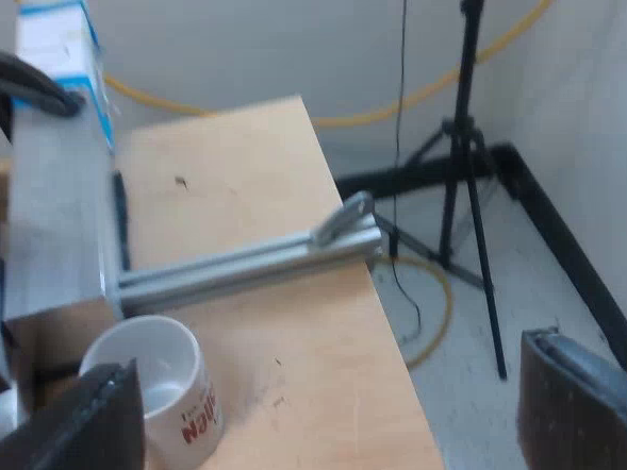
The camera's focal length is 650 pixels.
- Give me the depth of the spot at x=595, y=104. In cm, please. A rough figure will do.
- 130 cm.
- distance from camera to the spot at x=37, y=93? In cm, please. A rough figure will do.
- 65 cm.
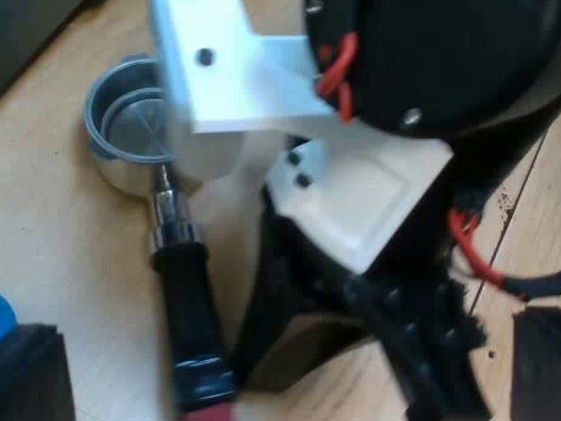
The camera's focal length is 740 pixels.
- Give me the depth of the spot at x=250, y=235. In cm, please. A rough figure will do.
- 36 cm.
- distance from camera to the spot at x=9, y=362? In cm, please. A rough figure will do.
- 10 cm.
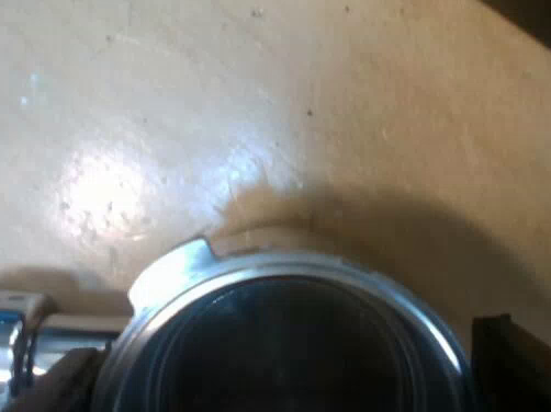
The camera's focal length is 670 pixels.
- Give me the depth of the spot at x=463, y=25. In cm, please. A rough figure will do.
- 12 cm.
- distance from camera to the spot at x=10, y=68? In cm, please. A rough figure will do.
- 13 cm.
